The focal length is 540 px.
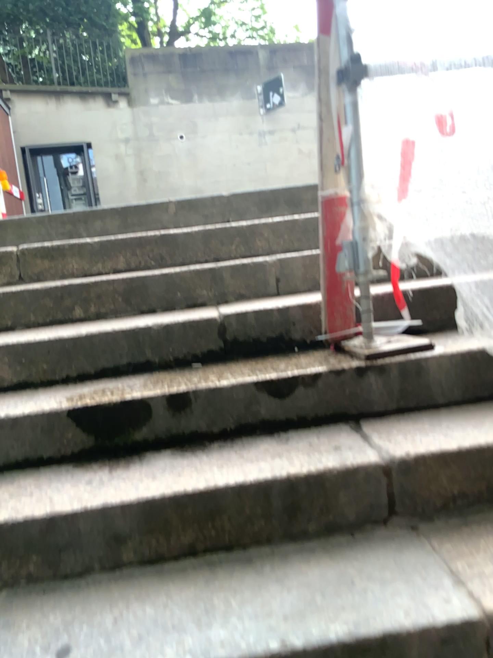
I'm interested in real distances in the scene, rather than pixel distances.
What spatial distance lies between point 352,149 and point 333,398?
807mm

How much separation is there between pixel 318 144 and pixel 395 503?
1.16m

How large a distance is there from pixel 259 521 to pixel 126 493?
34 centimetres

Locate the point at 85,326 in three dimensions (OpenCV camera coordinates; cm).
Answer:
(-57, 2, 192)

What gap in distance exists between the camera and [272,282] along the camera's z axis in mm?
2213

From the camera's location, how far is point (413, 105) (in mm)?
1436

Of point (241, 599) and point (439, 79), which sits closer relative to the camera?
point (241, 599)

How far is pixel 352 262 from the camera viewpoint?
1.84 meters

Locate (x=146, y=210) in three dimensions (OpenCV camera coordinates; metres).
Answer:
(-0.48, -0.54, 2.65)

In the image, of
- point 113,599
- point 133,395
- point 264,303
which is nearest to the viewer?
point 113,599

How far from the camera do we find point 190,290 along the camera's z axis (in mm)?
2148

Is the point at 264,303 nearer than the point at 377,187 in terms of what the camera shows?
No

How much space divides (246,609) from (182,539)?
0.29m

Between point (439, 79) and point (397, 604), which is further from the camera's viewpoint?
point (439, 79)

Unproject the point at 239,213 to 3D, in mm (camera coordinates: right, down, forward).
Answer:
(-31, -519, 2598)

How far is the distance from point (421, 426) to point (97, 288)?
1333mm

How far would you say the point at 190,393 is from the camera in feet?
5.39

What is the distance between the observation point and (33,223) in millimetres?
2717

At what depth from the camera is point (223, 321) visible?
1.94 meters

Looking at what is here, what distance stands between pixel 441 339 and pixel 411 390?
0.26 metres

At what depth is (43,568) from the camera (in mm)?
1279

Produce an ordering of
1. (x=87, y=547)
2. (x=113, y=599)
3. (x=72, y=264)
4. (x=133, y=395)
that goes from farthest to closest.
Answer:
(x=72, y=264)
(x=133, y=395)
(x=87, y=547)
(x=113, y=599)

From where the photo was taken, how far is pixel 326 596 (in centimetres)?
111
